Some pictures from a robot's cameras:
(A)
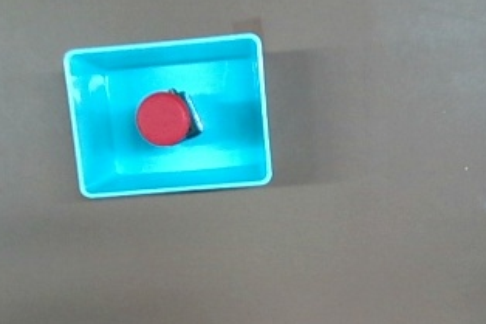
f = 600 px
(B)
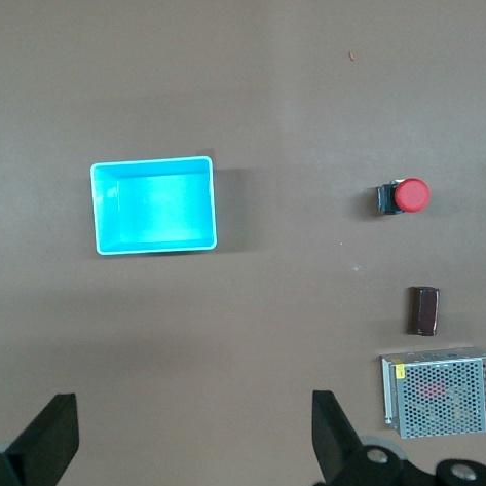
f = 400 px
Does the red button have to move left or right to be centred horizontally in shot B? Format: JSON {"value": "left"}
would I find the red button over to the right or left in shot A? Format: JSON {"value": "left"}
